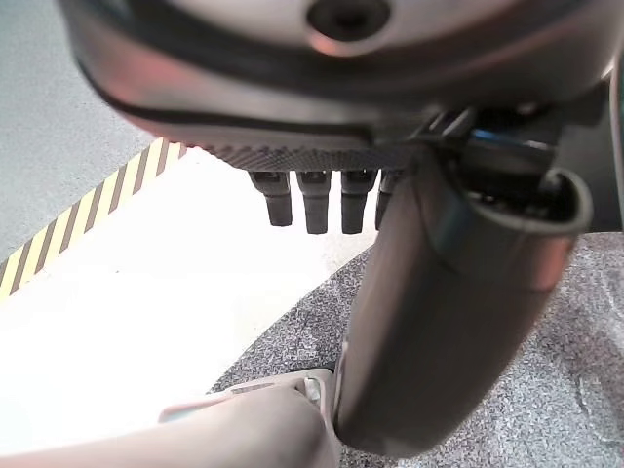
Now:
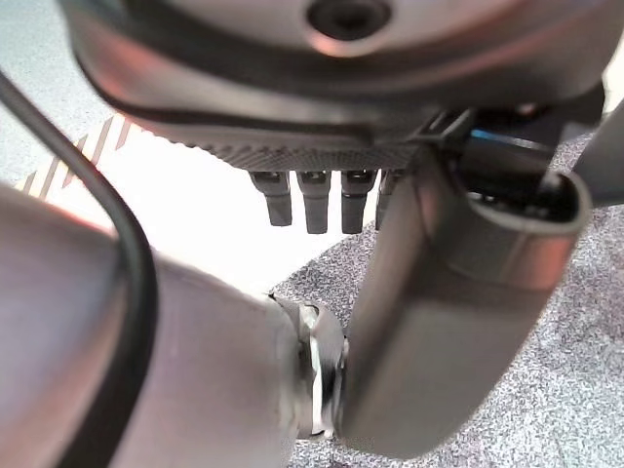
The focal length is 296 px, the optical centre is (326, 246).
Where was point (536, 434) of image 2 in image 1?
[507, 438]
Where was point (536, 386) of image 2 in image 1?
[503, 395]
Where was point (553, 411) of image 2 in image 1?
[519, 416]
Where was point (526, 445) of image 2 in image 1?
[500, 449]
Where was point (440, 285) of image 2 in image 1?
on the gripper
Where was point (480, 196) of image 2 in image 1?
on the gripper
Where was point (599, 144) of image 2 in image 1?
hidden
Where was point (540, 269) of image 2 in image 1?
on the gripper
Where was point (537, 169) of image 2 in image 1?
on the gripper
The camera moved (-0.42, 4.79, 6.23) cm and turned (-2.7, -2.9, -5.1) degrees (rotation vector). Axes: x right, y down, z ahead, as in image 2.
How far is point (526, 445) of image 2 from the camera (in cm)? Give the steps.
Match in image 1: (500, 449)
Lens distortion: small
Corrected for the turn = (500, 449) rotated by (2.7, 2.9, 5.1) degrees = (496, 450)
Shift in x = 496 - 526 = -30 px
Pixels from centre = 496 - 326 = 170 px
Depth = (focal length · move right - pixels from centre · move ahead) / shift = (296 · (-0.42) - 170 · 6.23) / (-30) = (-124.32 - 1059.1) / (-30) = -1183.42 / (-30) = 39.4 cm
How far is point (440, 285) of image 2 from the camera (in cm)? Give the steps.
Match in image 1: it moves with the camera, so can't triangulate
Estimated depth ≈ 6.5 cm
